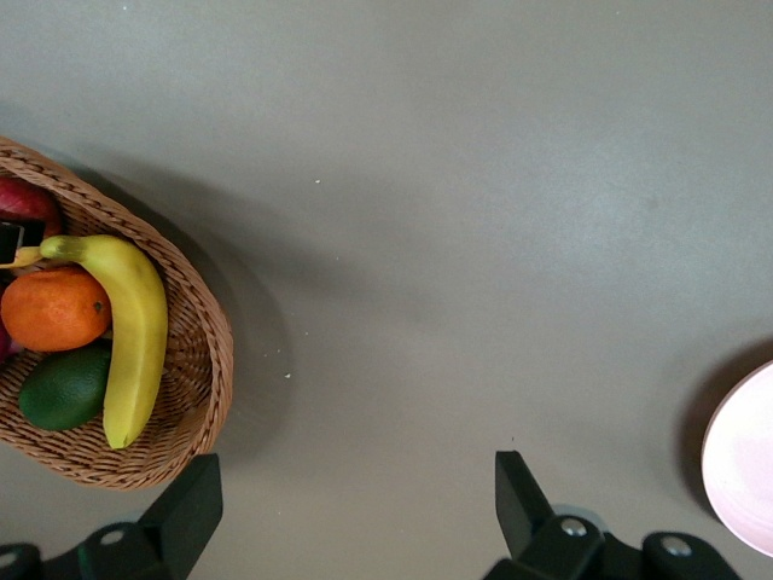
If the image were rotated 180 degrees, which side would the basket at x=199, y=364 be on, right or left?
right
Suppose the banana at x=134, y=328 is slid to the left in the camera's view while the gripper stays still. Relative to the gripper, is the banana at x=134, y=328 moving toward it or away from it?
away from it
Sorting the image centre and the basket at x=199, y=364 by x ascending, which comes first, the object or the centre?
the object
